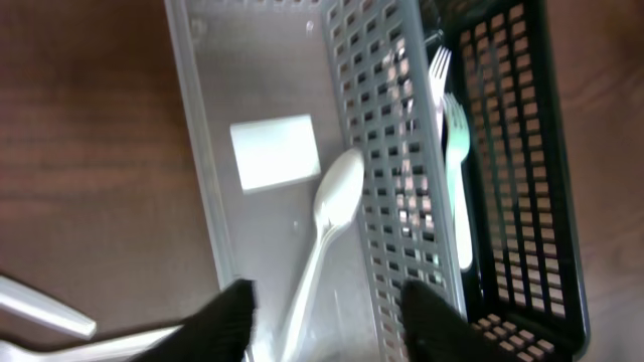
Does the left half of the photo contain more or less of the black basket @ (521, 280) than the right half? -> less
For someone looking through this camera's viewfinder, is the black basket @ (521, 280) on their left or right? -> right
